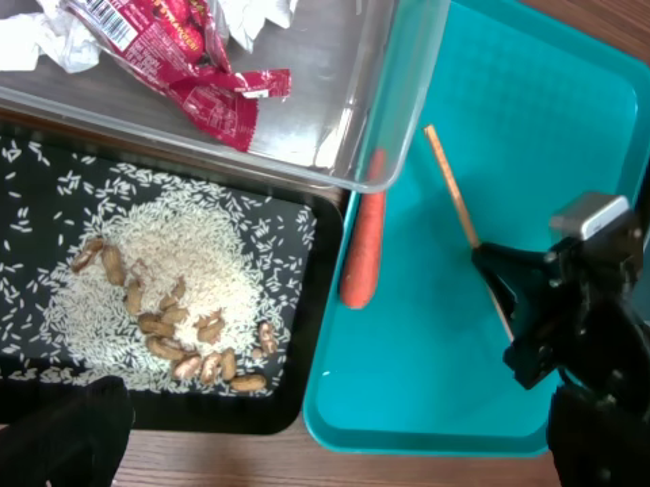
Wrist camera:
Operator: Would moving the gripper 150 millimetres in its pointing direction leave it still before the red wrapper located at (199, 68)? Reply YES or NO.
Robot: YES
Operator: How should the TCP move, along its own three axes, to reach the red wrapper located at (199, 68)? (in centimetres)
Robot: 9.1 to the left; 5.0 up; 23.1 forward
